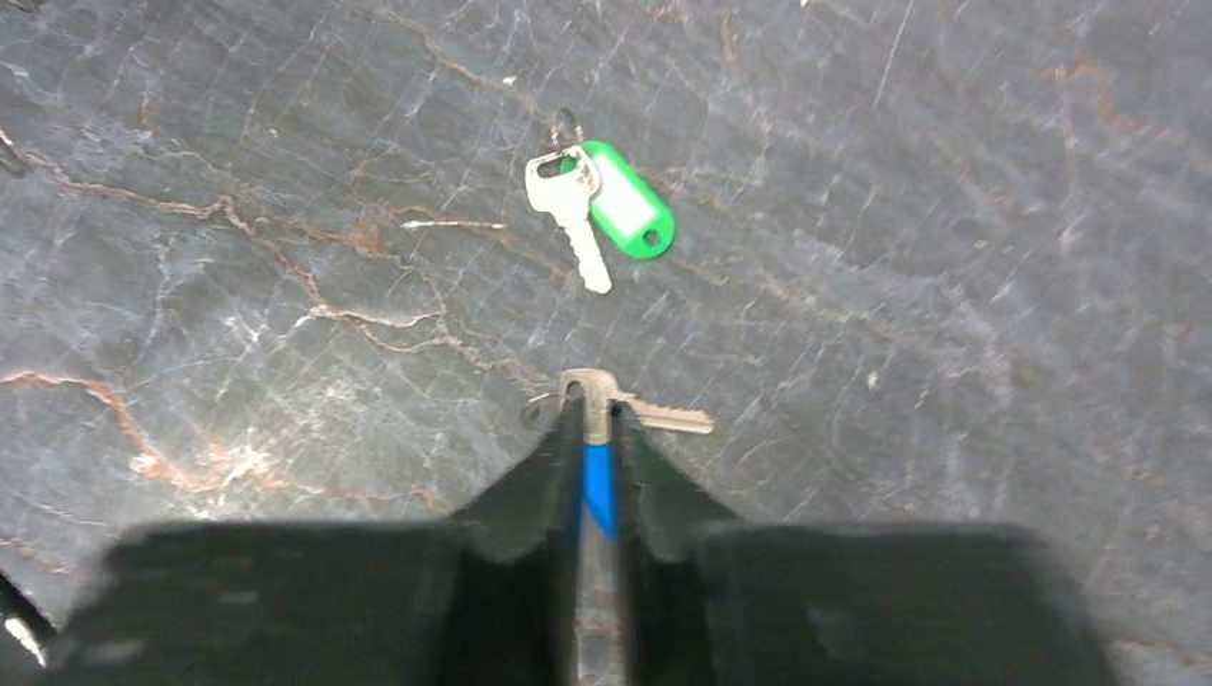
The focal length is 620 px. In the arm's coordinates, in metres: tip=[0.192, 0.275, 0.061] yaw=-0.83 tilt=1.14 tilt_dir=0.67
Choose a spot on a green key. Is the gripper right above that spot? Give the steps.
Green key: at (629, 213)
Where the gripper would land: (574, 436)
Error right in the picture ≈ 0.018 m
Error up in the picture ≈ 0.076 m
Picture right, in the arm's axes = (cos(yaw), sin(yaw)) = (cos(-0.83), sin(-0.83)) = (0.675, -0.738)
Picture up, in the arm's axes = (-sin(yaw), cos(yaw)) = (0.738, 0.675)
Move = error right · picture right + error up · picture up = 0.018 · (0.675, -0.738) + 0.076 · (0.738, 0.675) = (0.068, 0.038) m
Target = tip + move = (0.192, 0.275) + (0.068, 0.038) = (0.260, 0.313) m
Distance to move = √(0.068² + 0.038²) = 0.078 m
Lined up (within 0.02 m)? 0.078 ≥ 0.02, so no
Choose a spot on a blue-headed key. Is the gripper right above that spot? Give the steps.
Blue-headed key: at (595, 379)
Where the gripper would land: (574, 436)
Error right in the picture ≈ 0.006 m
Error up in the picture ≈ 0.019 m
Picture right, in the arm's axes = (cos(yaw), sin(yaw)) = (cos(-0.83), sin(-0.83)) = (0.675, -0.738)
Picture up, in the arm's axes = (-sin(yaw), cos(yaw)) = (0.738, 0.675)
Move = error right · picture right + error up · picture up = 0.006 · (0.675, -0.738) + 0.019 · (0.738, 0.675) = (0.018, 0.008) m
Target = tip + move = (0.192, 0.275) + (0.018, 0.008) = (0.210, 0.283) m
Distance to move = √(0.018² + 0.008²) = 0.01970 m
Lined up (within 0.02 m)? 0.01970 < 0.02, so yes
